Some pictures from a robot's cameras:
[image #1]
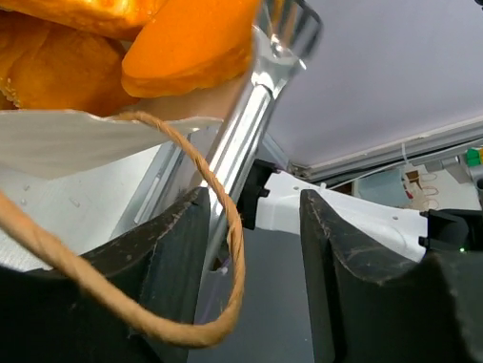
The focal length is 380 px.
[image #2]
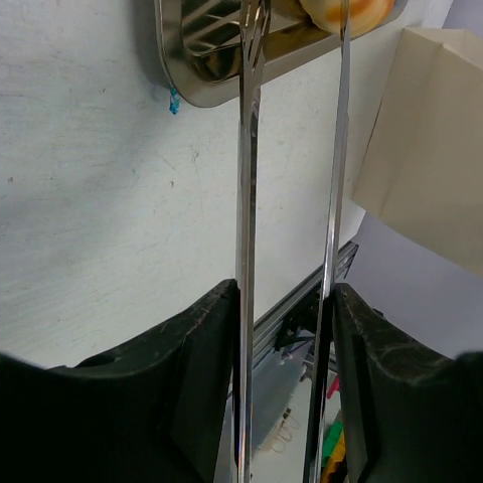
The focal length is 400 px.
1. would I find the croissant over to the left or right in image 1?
Left
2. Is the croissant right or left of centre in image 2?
Right
